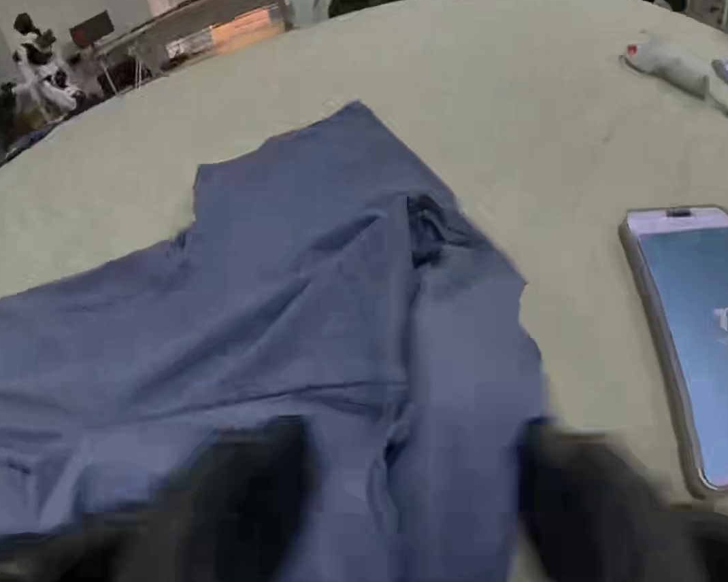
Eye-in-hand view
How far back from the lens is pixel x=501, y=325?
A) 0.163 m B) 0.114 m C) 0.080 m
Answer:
A) 0.163 m
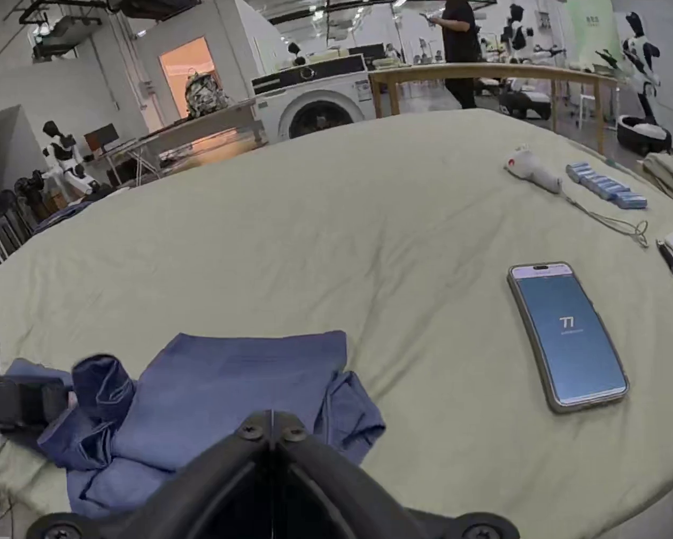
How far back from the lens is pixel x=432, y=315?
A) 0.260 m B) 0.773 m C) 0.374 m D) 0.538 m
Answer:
A) 0.260 m
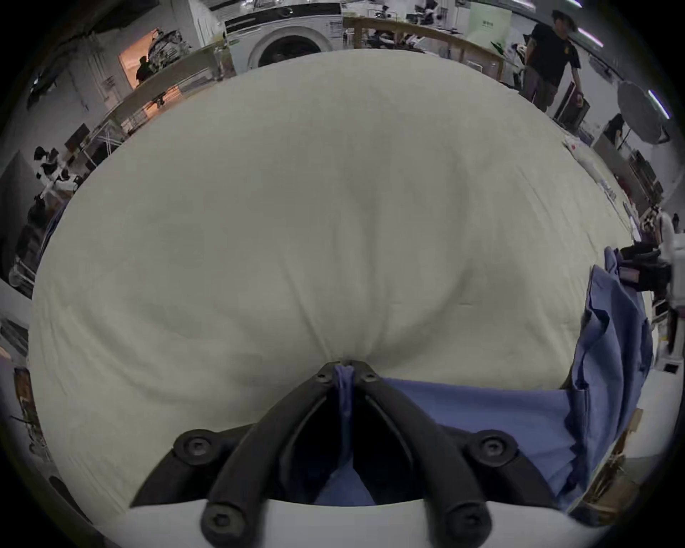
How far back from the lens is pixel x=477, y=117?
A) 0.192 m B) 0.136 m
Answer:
A) 0.192 m
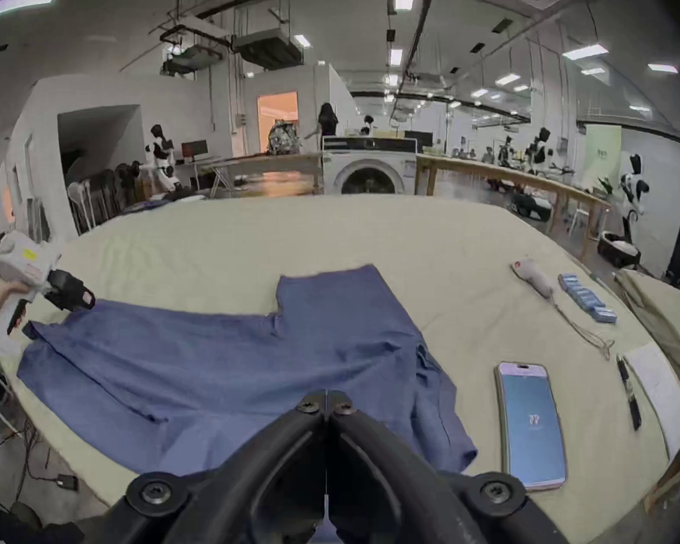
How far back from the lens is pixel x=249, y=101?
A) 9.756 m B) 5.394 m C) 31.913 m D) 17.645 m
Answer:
B) 5.394 m
